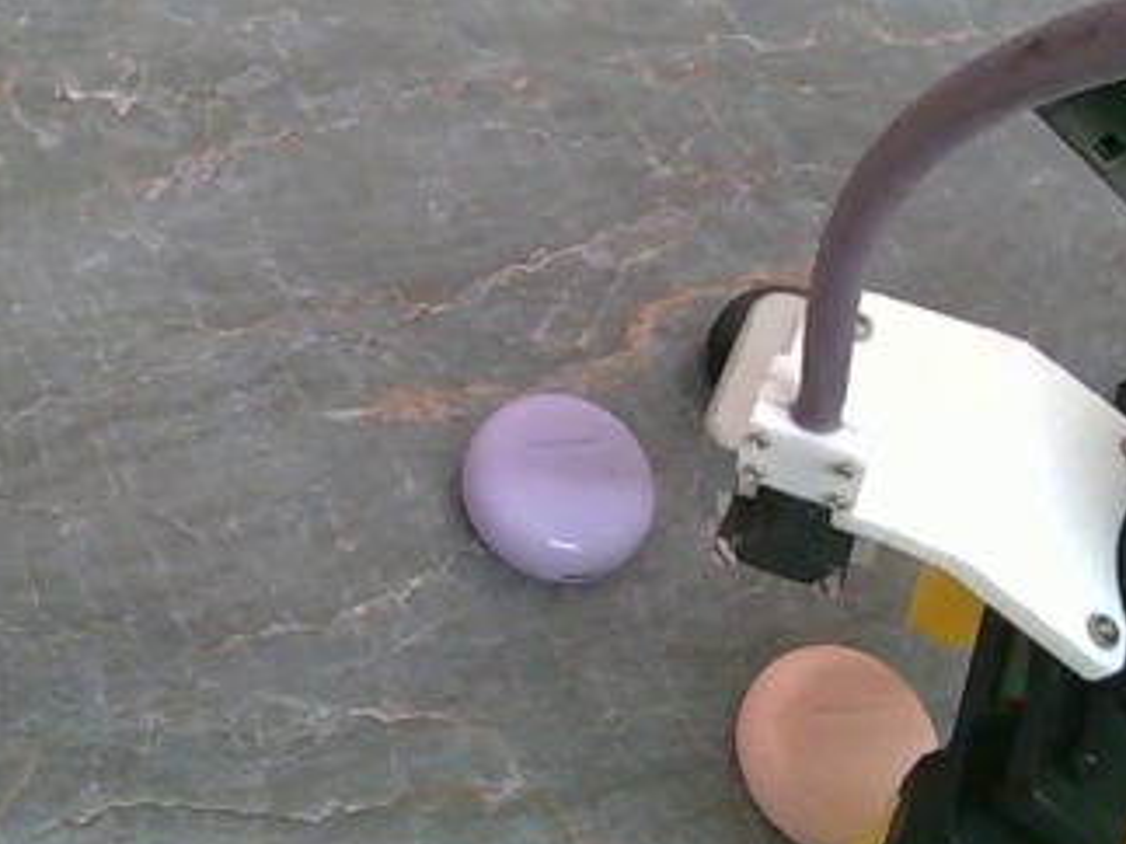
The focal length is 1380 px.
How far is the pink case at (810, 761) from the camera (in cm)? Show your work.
True size: about 4.8 cm
Opposite edges: (769, 821), (881, 661)
Size in pixels = sqrt((881 - 769)^2 + (821 - 661)^2) = 195 px
Depth = focal length * true size / size in pixels = 1380 * 4.8 / 195 = 34.0 cm
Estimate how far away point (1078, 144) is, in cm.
19.3
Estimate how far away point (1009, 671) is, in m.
0.240
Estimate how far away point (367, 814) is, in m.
0.301
